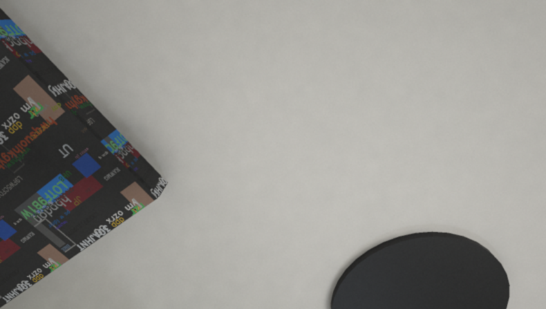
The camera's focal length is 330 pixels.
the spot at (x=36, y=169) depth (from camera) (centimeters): 13.7
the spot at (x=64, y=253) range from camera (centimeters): 15.3
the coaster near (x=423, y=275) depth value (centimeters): 17.1
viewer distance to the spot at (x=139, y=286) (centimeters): 17.9
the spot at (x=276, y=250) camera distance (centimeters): 17.0
